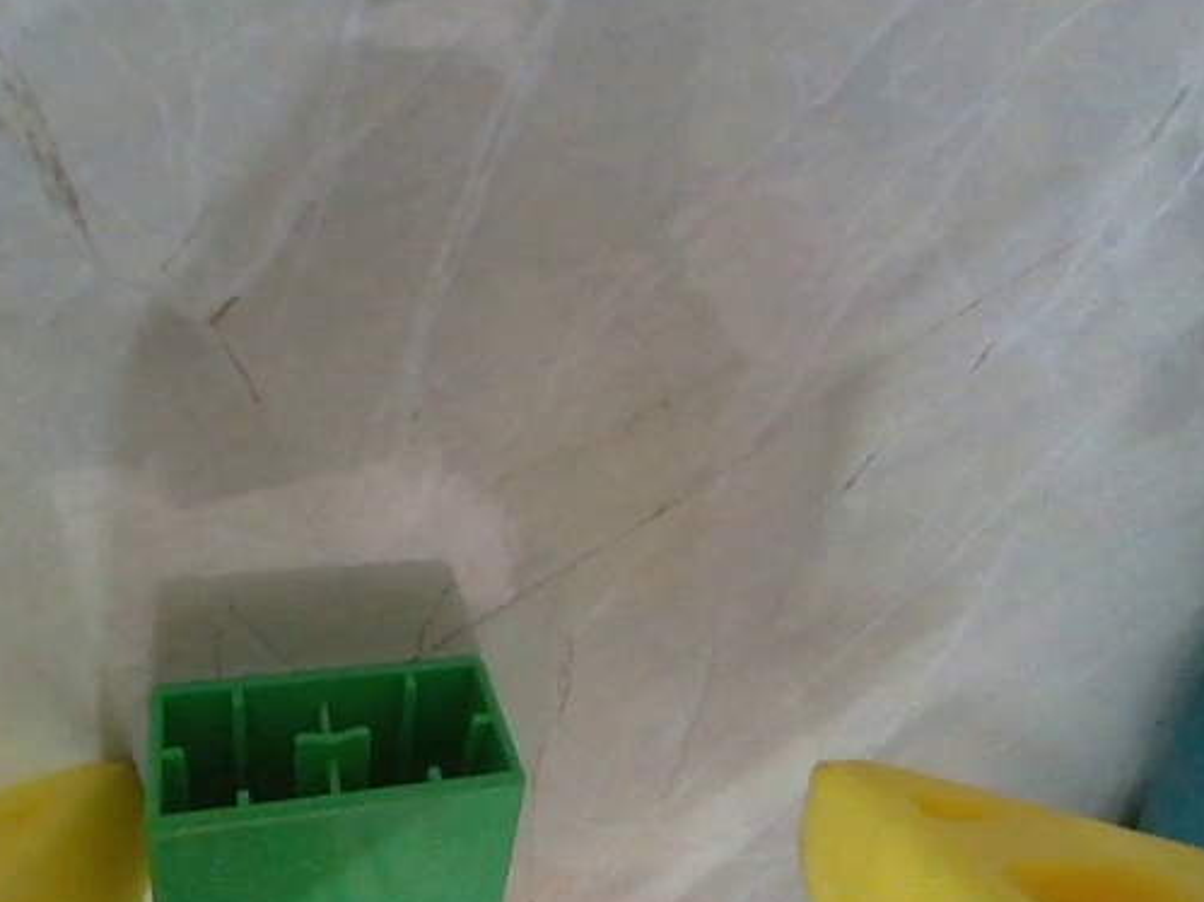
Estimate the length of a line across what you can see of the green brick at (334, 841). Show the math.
Real span ≈ 3.1 cm
Opposite edges: (150, 841), (512, 841)
Apparent span = 512 - 150 = 362 px
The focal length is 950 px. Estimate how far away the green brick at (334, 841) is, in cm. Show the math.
Distance = focal length · real span / apparent span = 950 · 3.1 / 362 = 8.1 cm
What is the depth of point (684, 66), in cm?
6.7
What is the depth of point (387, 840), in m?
0.08
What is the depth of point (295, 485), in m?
0.08
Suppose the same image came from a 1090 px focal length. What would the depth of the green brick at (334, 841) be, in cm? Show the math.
Distance = focal length · real span / apparent span = 1090 · 3.1 / 362 = 9.3 cm
